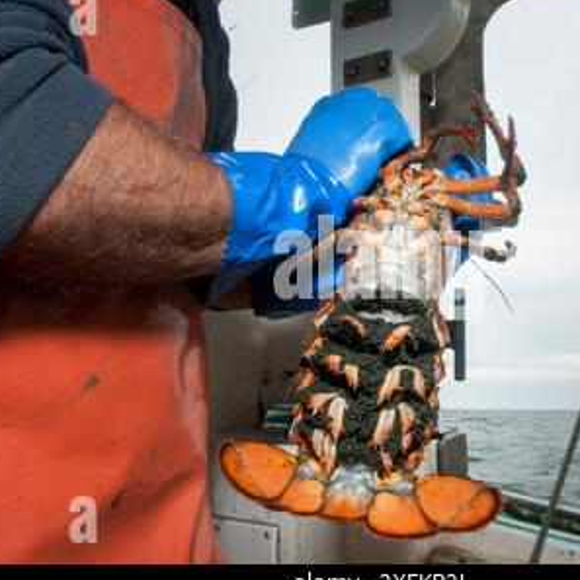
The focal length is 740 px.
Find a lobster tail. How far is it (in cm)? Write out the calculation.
Position in the image: (358, 493)
Edge pixels: (221, 467), (493, 516)
Size in the image = sqrt((493 - 221)^2 + (516 - 467)^2) = 276 px
True size: about 19.8 cm
Depth = focal length * true size / size in the image = 740 * 19.8 / 276 = 53.1 cm
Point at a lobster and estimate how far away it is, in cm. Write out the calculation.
Position in the image: (387, 358)
Edge pixels: (336, 518), (477, 96)
Size in the image = sqrt((477 - 336)^2 + (518 - 96)^2) = 445 px
True size: about 33.4 cm
Depth = focal length * true size / size in the image = 740 * 33.4 / 445 = 55.5 cm
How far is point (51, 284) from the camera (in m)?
0.488
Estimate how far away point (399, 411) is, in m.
0.543
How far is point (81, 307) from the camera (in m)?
0.500
